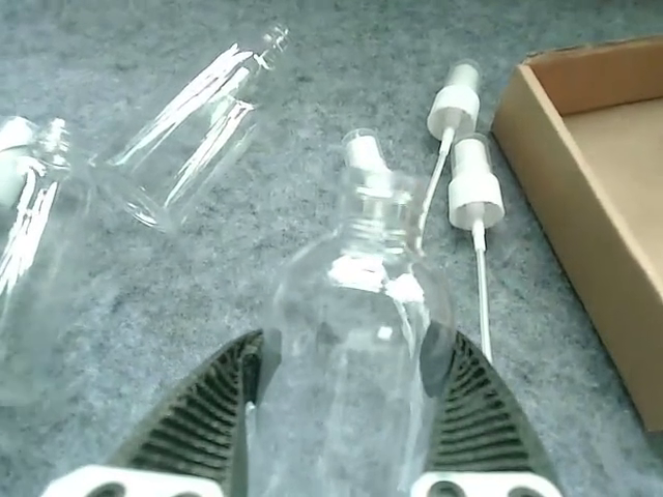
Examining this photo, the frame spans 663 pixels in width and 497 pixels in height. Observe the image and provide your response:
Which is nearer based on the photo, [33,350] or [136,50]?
[33,350]

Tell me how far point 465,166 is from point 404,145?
0.124ft

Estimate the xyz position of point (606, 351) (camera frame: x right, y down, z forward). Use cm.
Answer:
(10.7, 4.2, 19.1)

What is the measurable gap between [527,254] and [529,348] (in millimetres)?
43

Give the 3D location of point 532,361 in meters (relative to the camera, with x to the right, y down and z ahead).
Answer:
(0.076, 0.045, 0.187)

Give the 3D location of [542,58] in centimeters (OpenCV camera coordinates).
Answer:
(8.8, -8.5, 20.9)

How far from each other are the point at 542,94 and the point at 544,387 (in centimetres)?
12.0

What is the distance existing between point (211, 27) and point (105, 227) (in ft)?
0.440

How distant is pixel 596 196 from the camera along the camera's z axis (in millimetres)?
175

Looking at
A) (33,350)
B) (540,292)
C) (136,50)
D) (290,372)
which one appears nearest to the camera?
(290,372)

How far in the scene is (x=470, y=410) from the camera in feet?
0.311

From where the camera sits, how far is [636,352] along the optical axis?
0.172 metres

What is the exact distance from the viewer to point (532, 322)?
19.5 cm

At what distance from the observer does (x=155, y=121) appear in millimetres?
232

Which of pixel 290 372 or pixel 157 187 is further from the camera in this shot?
pixel 157 187

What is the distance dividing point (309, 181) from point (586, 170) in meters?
0.117

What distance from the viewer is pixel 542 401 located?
0.180 m

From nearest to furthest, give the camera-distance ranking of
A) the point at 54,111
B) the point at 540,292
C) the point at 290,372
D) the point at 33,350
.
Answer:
the point at 290,372 → the point at 33,350 → the point at 540,292 → the point at 54,111

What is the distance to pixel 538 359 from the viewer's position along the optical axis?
18.8 centimetres

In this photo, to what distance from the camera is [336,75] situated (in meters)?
0.254

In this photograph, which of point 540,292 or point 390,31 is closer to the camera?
point 540,292

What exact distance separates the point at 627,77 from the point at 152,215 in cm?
23.8

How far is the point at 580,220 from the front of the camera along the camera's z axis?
0.186 metres
